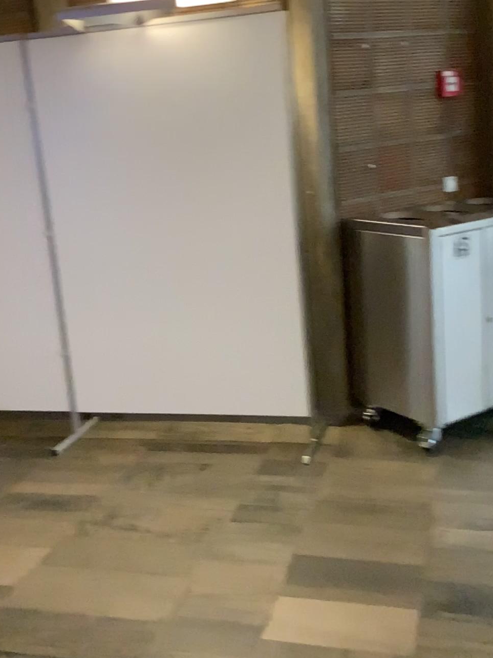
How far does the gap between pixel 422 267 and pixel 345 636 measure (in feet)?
5.02

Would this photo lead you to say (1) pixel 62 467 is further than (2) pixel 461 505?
Yes

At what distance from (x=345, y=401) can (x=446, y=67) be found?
1.76m

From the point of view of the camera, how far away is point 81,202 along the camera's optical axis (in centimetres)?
380

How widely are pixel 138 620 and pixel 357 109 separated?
2.42 meters

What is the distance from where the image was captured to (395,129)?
393cm

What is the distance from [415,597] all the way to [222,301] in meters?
1.62

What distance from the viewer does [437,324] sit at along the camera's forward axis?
344 cm

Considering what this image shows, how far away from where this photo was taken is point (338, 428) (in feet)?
13.0

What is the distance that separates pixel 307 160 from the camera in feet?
12.0

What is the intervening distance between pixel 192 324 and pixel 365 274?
0.85 meters

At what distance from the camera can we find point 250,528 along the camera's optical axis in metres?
3.10

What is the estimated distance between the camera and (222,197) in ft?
11.9

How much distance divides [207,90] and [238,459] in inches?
64.7

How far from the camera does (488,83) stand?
419 cm

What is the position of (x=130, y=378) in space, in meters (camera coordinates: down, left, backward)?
(0.24, 0.56, -4.00)

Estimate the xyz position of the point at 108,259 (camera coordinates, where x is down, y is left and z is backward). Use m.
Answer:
(-0.33, 0.65, -3.84)

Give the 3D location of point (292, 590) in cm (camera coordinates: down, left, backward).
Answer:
(84, -15, -270)

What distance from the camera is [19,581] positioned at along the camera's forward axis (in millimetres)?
2887
